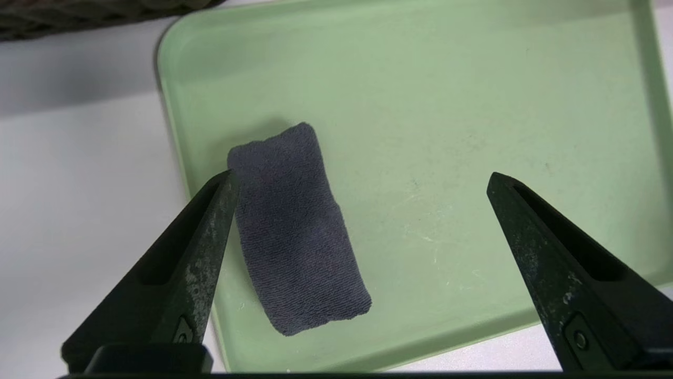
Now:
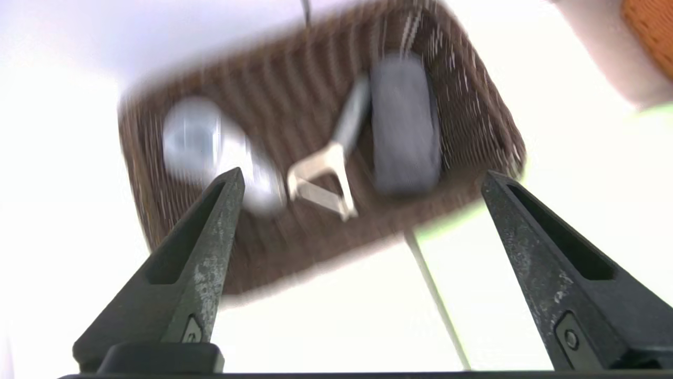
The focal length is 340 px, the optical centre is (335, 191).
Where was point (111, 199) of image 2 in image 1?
out of view
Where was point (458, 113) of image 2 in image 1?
out of view
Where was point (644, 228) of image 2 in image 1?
[479, 127]
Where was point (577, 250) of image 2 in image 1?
on the gripper
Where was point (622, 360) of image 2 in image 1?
on the gripper
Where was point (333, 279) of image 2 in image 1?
[36, 128]
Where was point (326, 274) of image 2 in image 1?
[26, 120]
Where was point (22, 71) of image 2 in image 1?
out of view
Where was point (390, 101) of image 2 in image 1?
out of view
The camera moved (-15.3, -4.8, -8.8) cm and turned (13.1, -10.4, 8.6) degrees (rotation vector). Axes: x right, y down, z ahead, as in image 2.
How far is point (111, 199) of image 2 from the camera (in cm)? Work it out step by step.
Same point in image 1: out of view, so can't triangulate
Estimated depth ≈ 38.0 cm
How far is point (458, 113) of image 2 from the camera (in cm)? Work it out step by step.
Same point in image 1: out of view, so can't triangulate
Estimated depth ≈ 30.6 cm
